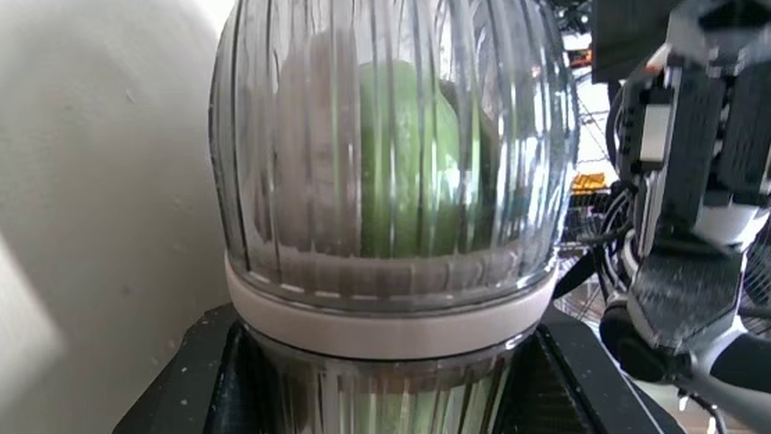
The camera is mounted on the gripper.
1. Not the length, the width: how wide is the green soap at (427, 143) in inches? Digits only.
0.4
